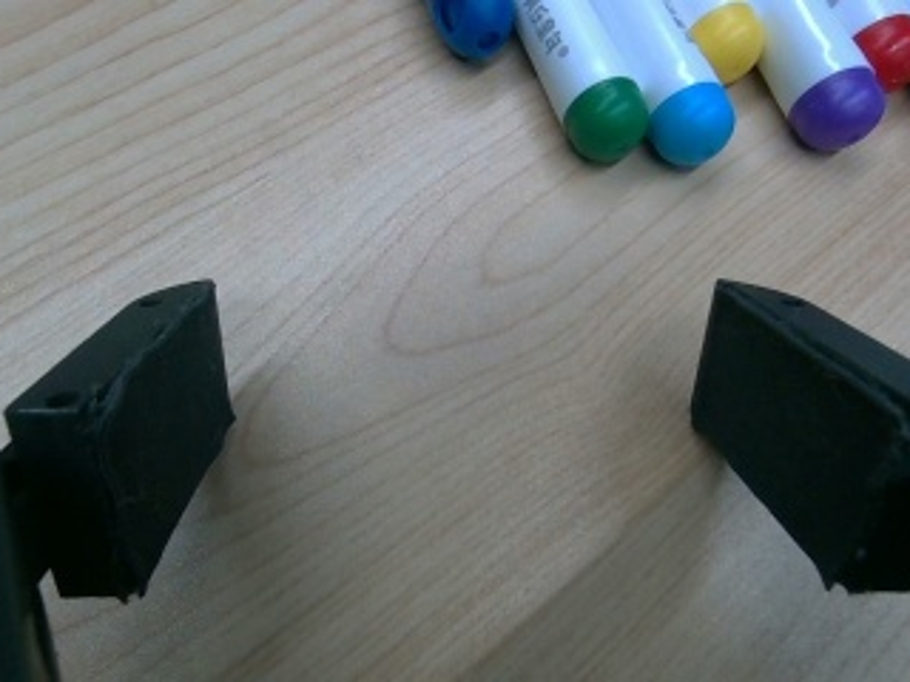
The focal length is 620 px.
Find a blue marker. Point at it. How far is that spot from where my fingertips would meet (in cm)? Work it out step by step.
Where the fingertips would meet: pixel (451, 313), depth ≈ 10.8 cm
Blue marker: pixel (467, 35), depth ≈ 12.4 cm
Ahead = object depth − fingertip depth = 12.4 − 10.8 = 1.6 cm
Right of the fingertips ≈ 0.4 cm
Down from the fingertips ≈ -5.7 cm
Straight-line distance = √(ahead² + right² + down²) = √(1.6² + 0.4² + (-5.7)²) = 5.9 cm
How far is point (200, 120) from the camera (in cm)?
12.6
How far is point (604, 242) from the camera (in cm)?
11.5
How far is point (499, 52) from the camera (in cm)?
13.5
